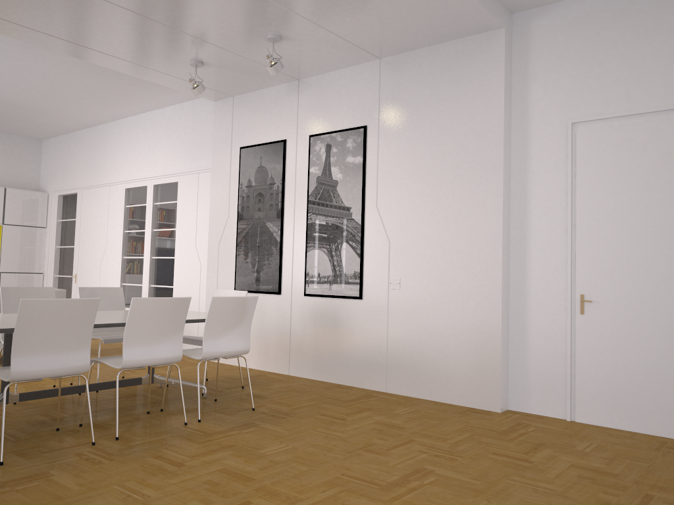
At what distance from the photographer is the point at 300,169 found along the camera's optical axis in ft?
21.4

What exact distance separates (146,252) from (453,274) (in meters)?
5.12

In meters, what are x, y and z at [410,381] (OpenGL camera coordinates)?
(0.69, -1.33, -5.46)

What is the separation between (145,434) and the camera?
12.9 feet

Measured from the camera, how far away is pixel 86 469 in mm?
3228

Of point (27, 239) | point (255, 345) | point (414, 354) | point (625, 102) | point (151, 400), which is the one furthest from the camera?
point (27, 239)

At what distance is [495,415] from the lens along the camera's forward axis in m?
4.78

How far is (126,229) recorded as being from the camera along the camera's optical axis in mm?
9079

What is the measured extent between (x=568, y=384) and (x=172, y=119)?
6331 mm

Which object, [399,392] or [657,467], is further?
[399,392]

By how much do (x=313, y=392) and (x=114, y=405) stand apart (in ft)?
5.83

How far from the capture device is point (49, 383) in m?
5.58

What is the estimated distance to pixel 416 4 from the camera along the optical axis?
15.5 ft

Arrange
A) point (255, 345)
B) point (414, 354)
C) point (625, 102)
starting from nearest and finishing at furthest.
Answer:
1. point (625, 102)
2. point (414, 354)
3. point (255, 345)

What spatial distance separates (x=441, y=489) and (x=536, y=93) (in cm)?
346

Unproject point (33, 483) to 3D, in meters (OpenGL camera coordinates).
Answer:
(-1.55, -1.25, -2.99)

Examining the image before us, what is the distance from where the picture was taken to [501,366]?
493cm

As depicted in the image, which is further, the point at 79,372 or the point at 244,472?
the point at 79,372

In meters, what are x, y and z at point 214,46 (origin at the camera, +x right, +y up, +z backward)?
(-1.20, 1.90, -5.73)

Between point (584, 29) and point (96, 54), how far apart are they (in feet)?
15.4

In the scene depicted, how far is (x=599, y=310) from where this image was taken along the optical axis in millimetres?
4593

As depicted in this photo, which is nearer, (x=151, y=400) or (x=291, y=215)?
(x=151, y=400)

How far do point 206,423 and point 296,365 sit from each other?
2169 millimetres
